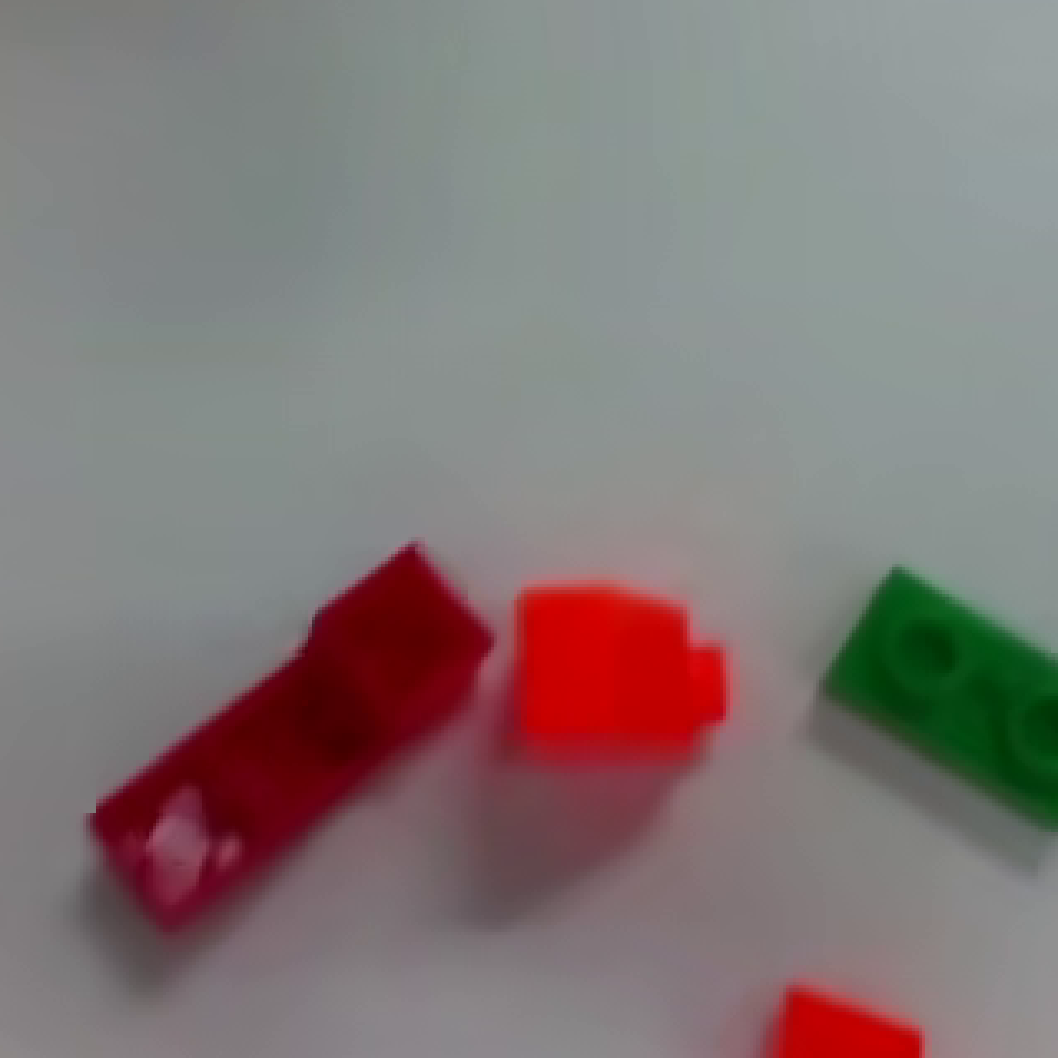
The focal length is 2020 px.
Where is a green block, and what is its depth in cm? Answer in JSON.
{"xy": [930, 671], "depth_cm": 22.7}
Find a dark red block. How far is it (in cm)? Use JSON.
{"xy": [383, 671], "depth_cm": 22.9}
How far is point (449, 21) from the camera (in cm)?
25.9
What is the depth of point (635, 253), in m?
0.25
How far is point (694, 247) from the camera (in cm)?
25.0
